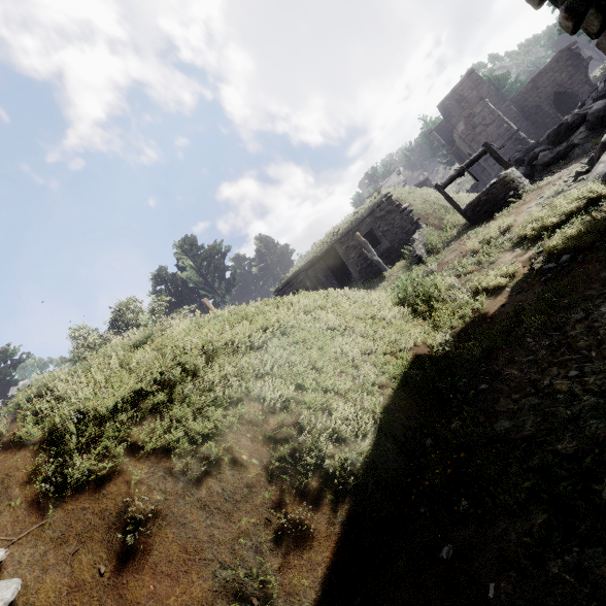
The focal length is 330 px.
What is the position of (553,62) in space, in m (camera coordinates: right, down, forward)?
(21.87, -21.00, 28.02)

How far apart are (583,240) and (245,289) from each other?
52651 mm

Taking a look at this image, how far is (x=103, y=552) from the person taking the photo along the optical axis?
2.81m

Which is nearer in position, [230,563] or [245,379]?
[230,563]

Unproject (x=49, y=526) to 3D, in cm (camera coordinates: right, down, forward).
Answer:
(-211, 186, 282)

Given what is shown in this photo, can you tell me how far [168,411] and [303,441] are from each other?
5.19 feet

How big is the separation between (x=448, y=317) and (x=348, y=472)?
3913 millimetres

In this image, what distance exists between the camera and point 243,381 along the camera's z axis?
437 centimetres

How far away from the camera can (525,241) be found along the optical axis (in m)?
6.73

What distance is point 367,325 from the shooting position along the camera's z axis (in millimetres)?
6508

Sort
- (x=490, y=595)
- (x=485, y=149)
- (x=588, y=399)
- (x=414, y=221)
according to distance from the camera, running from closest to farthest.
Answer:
1. (x=490, y=595)
2. (x=588, y=399)
3. (x=485, y=149)
4. (x=414, y=221)

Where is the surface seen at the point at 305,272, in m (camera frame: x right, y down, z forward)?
(0.14, -1.67, 17.83)

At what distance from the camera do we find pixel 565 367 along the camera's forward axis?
3475 millimetres

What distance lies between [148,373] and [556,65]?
40.2 metres

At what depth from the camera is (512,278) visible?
5.88 m

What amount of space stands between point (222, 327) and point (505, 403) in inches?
152

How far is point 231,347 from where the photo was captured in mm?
4824

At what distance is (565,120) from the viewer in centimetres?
1849

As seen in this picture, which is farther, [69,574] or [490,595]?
[69,574]

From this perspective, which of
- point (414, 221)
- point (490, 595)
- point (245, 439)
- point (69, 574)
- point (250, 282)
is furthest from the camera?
point (250, 282)

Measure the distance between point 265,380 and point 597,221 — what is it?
5.72 metres

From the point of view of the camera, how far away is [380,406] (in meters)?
4.14

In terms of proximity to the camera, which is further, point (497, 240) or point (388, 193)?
point (388, 193)
